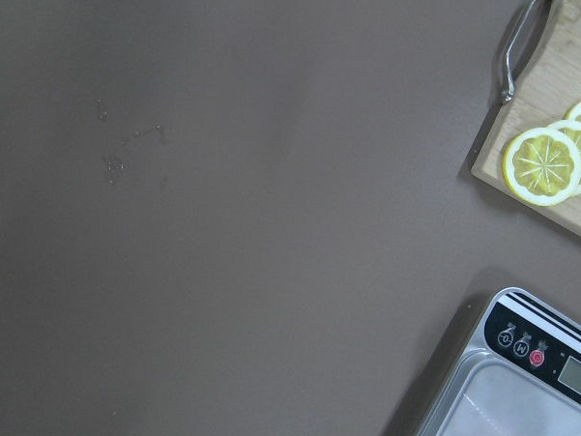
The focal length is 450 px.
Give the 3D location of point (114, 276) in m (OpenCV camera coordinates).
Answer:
(-0.125, 0.042, 0.320)

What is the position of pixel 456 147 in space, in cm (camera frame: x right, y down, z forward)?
(13.0, -5.5, 35.3)

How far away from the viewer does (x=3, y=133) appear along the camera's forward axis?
12.41 inches

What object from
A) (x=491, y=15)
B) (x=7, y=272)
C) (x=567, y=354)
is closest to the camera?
(x=7, y=272)

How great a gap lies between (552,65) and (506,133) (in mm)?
68

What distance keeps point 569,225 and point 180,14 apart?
0.34 metres

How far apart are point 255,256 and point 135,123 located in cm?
13.0

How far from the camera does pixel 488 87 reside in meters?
0.36

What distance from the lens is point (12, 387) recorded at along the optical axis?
1.014ft

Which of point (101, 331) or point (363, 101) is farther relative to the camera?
point (363, 101)

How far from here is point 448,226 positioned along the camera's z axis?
1.149 ft

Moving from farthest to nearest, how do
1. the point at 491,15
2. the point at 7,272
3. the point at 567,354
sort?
1. the point at 491,15
2. the point at 567,354
3. the point at 7,272

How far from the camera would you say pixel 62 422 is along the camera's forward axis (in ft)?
1.02

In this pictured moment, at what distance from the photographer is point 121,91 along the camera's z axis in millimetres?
326

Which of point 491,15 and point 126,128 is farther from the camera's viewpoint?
point 491,15

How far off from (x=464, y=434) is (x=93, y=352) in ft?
0.87

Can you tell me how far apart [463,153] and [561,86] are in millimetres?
89

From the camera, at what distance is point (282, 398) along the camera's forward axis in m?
0.33

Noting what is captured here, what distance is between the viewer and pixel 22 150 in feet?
1.04

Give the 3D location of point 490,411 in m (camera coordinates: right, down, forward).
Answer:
(0.140, 0.135, 0.311)

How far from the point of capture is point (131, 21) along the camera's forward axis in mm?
329

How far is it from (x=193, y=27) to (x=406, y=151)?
0.604ft

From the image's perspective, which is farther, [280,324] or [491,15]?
[491,15]
